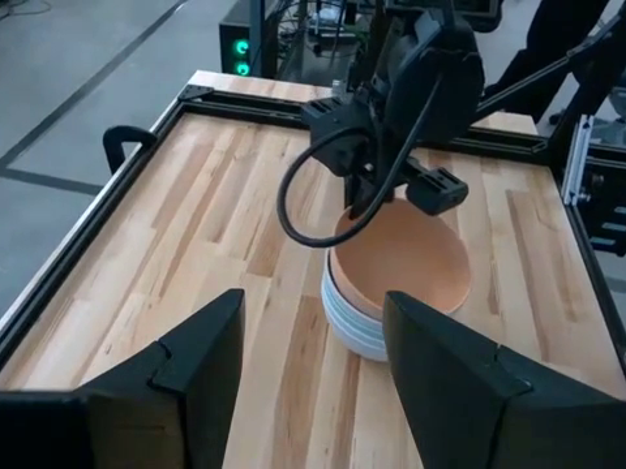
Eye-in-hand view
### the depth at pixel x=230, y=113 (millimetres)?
862 millimetres

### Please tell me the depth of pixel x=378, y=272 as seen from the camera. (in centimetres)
46.6 centimetres

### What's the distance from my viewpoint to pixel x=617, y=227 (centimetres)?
89.0 centimetres

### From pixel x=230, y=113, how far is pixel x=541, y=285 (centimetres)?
63.9 centimetres

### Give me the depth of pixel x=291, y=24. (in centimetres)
294.8 centimetres

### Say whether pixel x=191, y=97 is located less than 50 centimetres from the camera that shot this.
No

